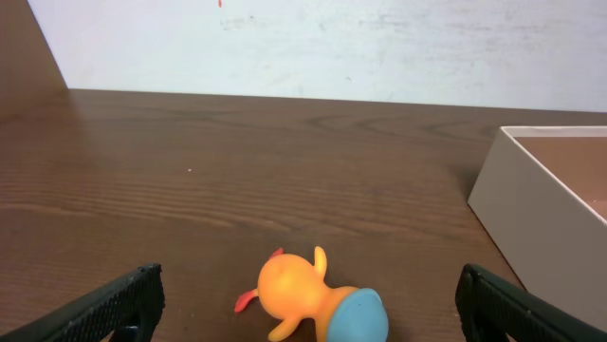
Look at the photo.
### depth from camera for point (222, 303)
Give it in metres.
0.258 m

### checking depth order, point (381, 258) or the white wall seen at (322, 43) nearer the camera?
point (381, 258)

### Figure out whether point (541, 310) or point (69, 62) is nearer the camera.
point (541, 310)

